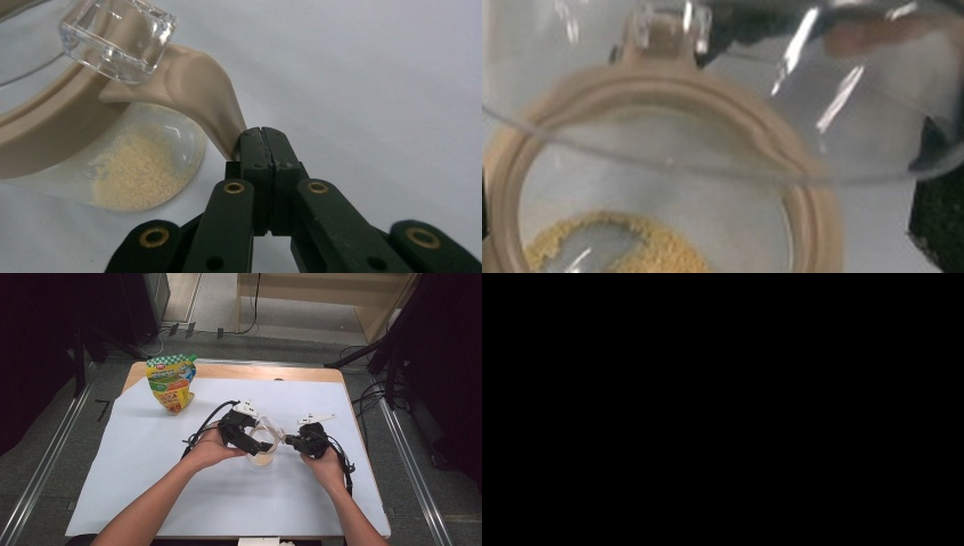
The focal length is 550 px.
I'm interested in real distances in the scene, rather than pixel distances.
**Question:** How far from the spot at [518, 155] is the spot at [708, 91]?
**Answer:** 3.7 centimeters

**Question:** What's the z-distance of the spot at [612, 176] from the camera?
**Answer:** 21.6 centimeters

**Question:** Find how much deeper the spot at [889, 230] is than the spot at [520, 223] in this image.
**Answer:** 4.6 centimeters

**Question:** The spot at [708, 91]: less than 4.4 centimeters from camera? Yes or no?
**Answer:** no

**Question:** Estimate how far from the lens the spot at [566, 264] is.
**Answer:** 19.2 centimeters

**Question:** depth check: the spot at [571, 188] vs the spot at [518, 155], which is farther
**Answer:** the spot at [571, 188]

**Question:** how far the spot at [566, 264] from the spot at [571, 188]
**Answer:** 3.1 centimeters

